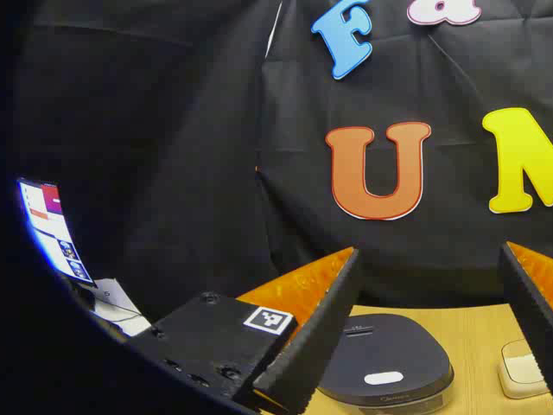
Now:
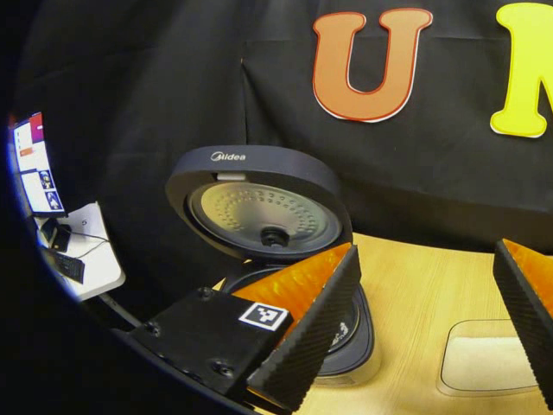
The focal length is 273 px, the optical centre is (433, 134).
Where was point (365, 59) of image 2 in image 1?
[378, 168]
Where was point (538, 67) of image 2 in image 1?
[519, 158]
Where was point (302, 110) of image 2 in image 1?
[325, 213]
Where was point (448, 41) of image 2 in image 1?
[445, 147]
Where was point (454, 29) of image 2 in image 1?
[449, 137]
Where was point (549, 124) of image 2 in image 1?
[534, 198]
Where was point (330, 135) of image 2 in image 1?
[354, 233]
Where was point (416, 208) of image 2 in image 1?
[440, 282]
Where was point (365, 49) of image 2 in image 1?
[377, 160]
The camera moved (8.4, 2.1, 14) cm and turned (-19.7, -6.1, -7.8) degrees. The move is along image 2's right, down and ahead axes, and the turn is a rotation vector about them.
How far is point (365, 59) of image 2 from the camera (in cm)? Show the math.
Match in image 1: (378, 168)
Lens distortion: too large to triangulate
Depth by eye ≈ 57.3 cm
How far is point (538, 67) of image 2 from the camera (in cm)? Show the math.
Match in image 1: (519, 158)
Lens distortion: too large to triangulate
Depth by eye ≈ 44.3 cm
